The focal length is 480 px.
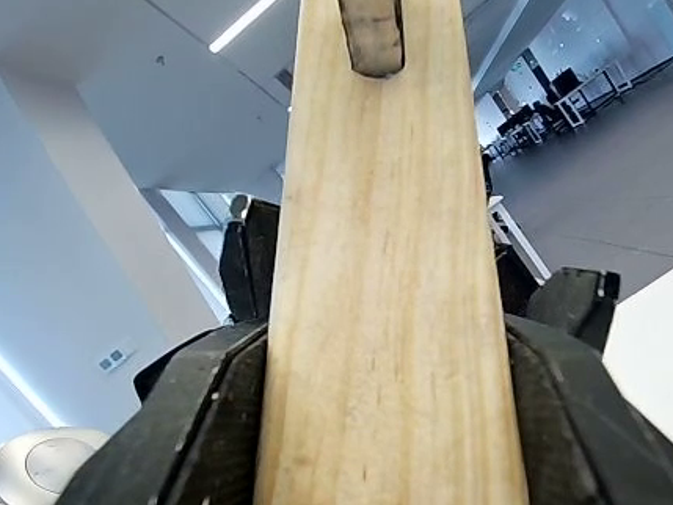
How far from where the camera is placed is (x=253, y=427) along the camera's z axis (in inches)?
2.97

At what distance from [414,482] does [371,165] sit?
61 mm

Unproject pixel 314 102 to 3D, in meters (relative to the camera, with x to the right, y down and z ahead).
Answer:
(-0.004, -0.032, 0.109)

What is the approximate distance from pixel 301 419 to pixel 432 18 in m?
0.096

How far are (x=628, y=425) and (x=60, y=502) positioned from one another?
0.220 feet

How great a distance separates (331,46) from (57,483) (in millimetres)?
270

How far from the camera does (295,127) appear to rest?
107 millimetres

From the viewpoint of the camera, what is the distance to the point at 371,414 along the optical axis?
0.074m

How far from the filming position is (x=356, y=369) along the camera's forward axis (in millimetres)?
78

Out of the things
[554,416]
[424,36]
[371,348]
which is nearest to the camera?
[554,416]

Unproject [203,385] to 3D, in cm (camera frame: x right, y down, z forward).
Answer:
(-1.8, 1.9, 6.7)

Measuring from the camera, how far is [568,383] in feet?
0.199

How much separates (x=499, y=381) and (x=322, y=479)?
0.031 meters

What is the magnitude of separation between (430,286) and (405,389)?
0.019 metres

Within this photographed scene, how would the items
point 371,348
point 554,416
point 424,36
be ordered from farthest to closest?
1. point 424,36
2. point 371,348
3. point 554,416

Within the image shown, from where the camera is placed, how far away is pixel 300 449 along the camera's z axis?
7.3 cm

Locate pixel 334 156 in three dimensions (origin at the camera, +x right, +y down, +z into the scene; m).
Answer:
(0.000, -0.020, 0.102)

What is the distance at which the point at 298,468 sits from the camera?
0.071 meters

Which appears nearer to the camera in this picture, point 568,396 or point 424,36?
point 568,396

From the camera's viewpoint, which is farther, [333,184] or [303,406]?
[333,184]

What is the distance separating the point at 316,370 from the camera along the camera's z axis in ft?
0.260

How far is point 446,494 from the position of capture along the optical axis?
0.066 meters

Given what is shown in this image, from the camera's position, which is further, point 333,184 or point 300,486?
point 333,184
